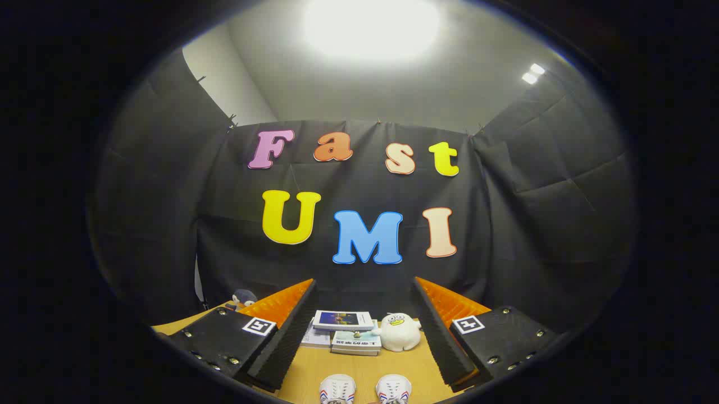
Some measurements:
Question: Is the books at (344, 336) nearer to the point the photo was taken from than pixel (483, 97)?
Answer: yes

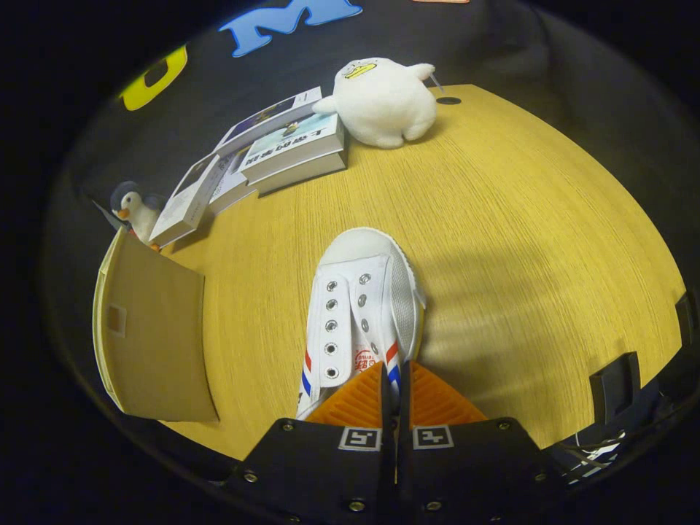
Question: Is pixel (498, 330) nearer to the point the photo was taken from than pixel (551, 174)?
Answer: yes

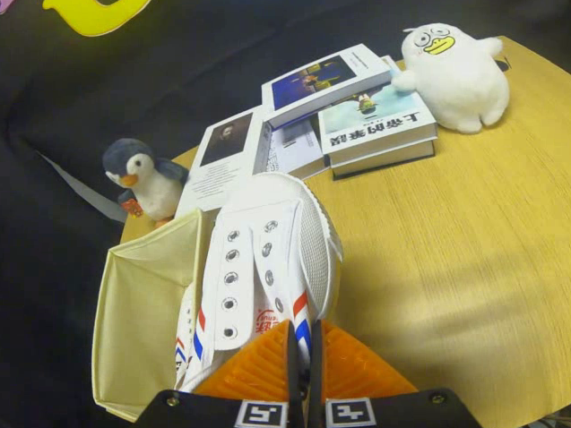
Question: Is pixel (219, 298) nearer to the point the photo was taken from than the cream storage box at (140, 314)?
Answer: yes

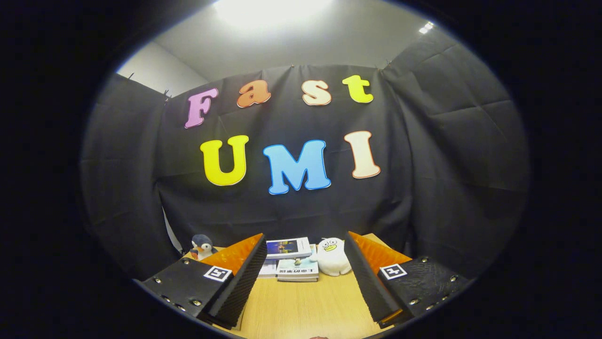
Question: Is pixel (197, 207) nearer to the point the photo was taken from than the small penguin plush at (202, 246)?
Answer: no

